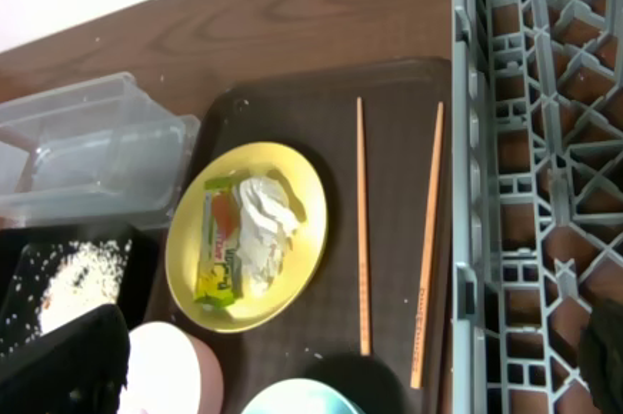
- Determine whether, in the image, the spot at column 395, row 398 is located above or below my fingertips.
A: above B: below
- B
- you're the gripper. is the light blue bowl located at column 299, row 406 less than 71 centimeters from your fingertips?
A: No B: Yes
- B
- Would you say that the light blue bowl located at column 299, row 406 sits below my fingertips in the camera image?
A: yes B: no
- A
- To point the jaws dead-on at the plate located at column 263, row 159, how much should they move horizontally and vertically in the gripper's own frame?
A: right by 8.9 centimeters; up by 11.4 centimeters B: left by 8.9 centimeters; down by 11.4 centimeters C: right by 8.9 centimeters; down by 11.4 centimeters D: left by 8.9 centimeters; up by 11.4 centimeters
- B
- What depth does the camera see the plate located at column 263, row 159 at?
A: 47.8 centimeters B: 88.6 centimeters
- A
